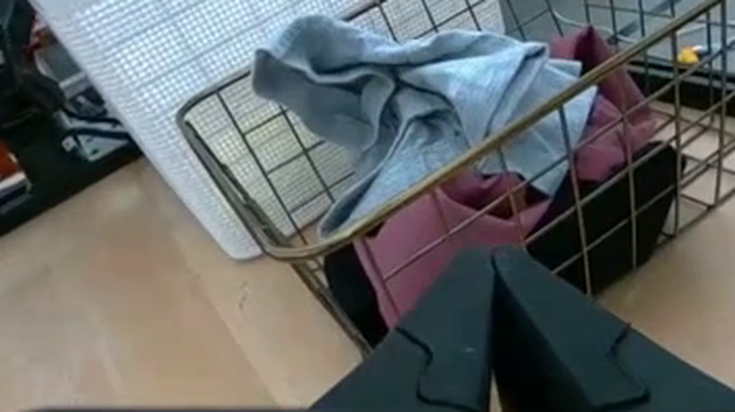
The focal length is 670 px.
<question>Depth estimate for the spot at pixel (384, 232), please.</question>
<answer>28.1 centimeters</answer>
<question>Depth estimate for the spot at pixel (63, 282), please.</question>
<answer>56.1 centimeters</answer>
<question>Depth estimate for the spot at pixel (326, 174), please.</question>
<answer>45.6 centimeters</answer>
<question>Depth estimate for the spot at pixel (446, 42), please.</question>
<answer>31.0 centimeters</answer>
<question>Depth estimate for the spot at pixel (386, 104), please.</question>
<answer>34.6 centimeters</answer>
<question>Depth estimate for the spot at pixel (125, 52), please.</question>
<answer>37.4 centimeters</answer>
